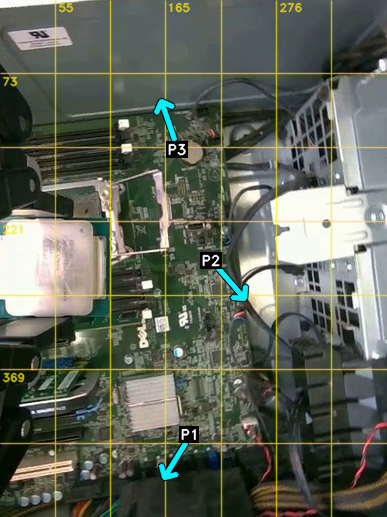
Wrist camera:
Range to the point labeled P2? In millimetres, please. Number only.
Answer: 296
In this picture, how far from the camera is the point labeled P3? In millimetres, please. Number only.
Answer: 283
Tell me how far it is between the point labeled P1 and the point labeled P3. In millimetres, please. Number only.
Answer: 305
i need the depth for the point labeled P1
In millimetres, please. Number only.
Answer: 273
